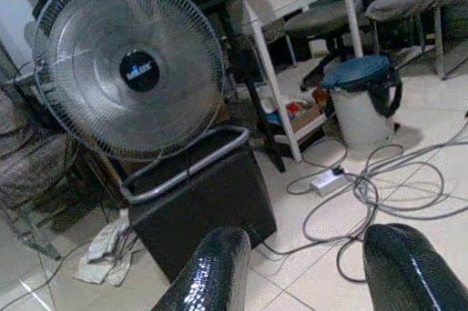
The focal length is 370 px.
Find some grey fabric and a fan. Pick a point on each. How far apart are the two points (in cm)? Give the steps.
Grey fabric: pixel (408, 3), depth ≈ 157.6 cm
Fan: pixel (129, 61), depth ≈ 87.8 cm
Gap across the image ≈ 105.2 cm
Depth gap = 157.6 - 87.8 = 69.8 cm
Distance = sqrt(gap across the image^2 + depth gap^2) = sqrt(105.2^2 + 69.8^2) = 126.3 cm
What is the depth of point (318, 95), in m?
1.604
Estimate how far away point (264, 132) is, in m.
1.461
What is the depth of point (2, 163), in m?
1.488
